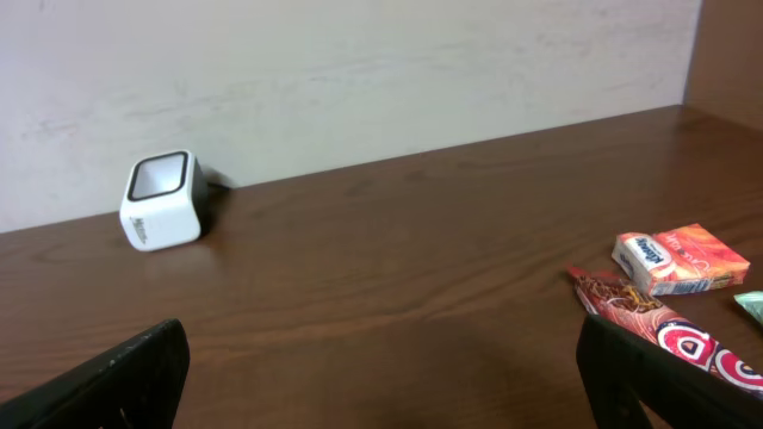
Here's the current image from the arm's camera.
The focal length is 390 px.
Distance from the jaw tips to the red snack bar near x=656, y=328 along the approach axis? 13.1 cm
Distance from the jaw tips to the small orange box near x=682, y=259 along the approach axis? 19.0 cm
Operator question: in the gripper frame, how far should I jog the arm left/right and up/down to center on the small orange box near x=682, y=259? 24.0 cm right, 8.8 cm down
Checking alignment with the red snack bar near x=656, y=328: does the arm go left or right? Right
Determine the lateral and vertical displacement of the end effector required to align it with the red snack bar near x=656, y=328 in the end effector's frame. 18.5 cm right, 10.5 cm down
